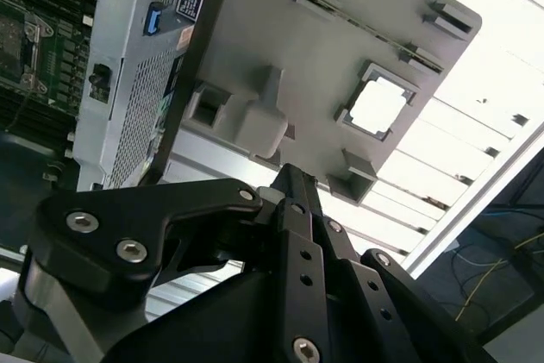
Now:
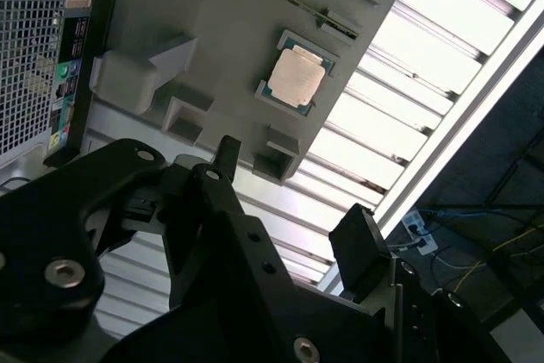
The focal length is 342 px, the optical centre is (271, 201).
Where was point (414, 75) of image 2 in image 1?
[484, 100]
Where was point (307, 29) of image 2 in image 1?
[392, 63]
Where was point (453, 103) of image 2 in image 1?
[521, 126]
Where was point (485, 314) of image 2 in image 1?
[505, 310]
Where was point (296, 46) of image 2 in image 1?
[380, 78]
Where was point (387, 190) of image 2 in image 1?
[449, 207]
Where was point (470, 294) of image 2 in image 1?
[490, 291]
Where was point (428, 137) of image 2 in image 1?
[493, 158]
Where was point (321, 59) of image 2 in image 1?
[402, 90]
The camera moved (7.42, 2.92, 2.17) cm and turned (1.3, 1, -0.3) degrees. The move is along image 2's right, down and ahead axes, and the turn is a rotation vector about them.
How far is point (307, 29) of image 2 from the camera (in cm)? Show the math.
Match in image 1: (392, 63)
Lens distortion: small
Without the rotation = (392, 63) rotated by (-1.3, -1, 0.3) degrees = (385, 73)
Shift in x = 385 - 307 = 78 px
Pixels from centre = 385 - 271 = 114 px
Depth = (focal length × move right - pixels from centre × move ahead) / shift = (342 × 7.42 - 114 × 2.17) / 78 = (2537.64 - 247.38) / 78 = 2290.26 / 78 = 29.4 cm
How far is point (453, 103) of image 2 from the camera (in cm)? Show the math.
Match in image 1: (521, 126)
Lens distortion: small
Without the rotation = (521, 126) rotated by (-1.3, -1, 0.3) degrees = (511, 136)
Shift in x = 511 - 453 = 58 px
Pixels from centre = 511 - 271 = 240 px
Depth = (focal length × move right - pixels from centre × move ahead) / shift = (342 × 7.42 - 240 × 2.17) / 58 = (2537.64 - 520.8) / 58 = 2016.84 / 58 = 34.8 cm
